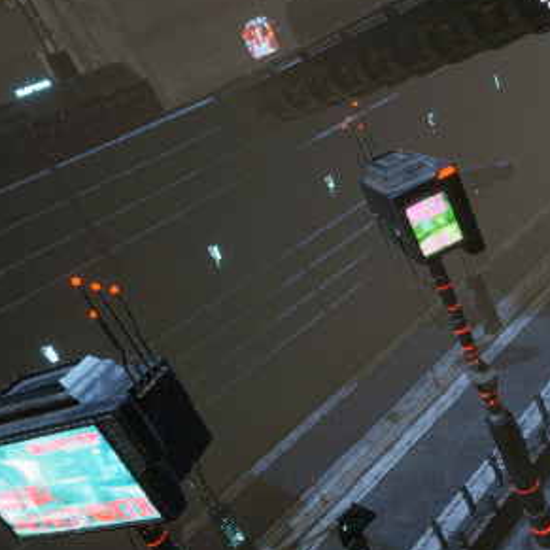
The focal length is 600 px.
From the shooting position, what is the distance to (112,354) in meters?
20.1

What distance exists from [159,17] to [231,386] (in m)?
20.7

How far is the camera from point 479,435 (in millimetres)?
17410

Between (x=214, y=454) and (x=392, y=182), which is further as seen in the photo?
(x=214, y=454)

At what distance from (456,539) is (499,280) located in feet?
49.9

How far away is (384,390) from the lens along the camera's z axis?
22485 millimetres

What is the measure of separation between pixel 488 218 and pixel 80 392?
85.1 ft

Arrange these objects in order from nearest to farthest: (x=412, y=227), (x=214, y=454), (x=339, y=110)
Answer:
(x=412, y=227), (x=214, y=454), (x=339, y=110)

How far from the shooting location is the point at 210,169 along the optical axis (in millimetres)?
21553

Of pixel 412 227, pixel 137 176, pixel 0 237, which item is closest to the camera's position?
pixel 412 227

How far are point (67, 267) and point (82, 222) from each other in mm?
1425

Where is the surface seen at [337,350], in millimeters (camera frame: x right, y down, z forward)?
(2680, 3093, 24464)

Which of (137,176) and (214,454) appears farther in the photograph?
(214,454)

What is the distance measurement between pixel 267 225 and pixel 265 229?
164mm

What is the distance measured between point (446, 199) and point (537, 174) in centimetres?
2530

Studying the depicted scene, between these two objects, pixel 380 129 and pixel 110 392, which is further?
pixel 380 129

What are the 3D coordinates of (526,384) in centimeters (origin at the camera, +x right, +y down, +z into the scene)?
(819, 357, 1840)

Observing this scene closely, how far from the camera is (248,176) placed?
2227 centimetres

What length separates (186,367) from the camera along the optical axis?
21094 millimetres

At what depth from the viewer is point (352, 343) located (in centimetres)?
2485

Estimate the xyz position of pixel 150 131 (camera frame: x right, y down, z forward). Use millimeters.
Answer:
(-3748, -4560, 20534)

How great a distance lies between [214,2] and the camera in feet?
114

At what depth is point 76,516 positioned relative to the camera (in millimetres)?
7488
